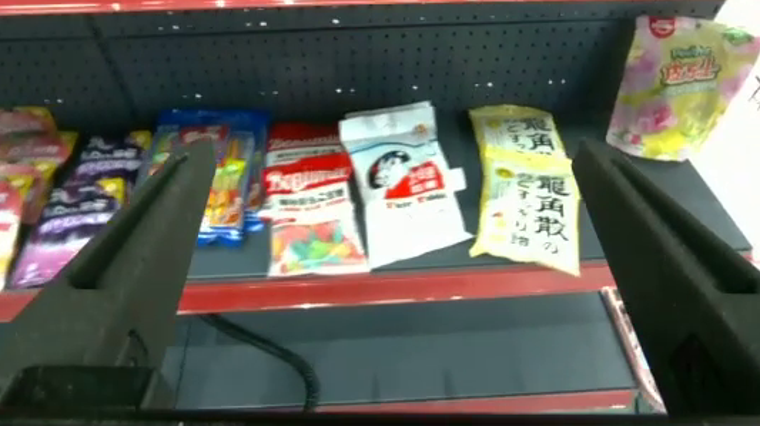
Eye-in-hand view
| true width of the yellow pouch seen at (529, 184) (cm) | 12.6 |
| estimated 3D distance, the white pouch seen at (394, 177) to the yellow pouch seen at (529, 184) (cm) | 19.2 |
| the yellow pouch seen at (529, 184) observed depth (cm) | 66.0 |
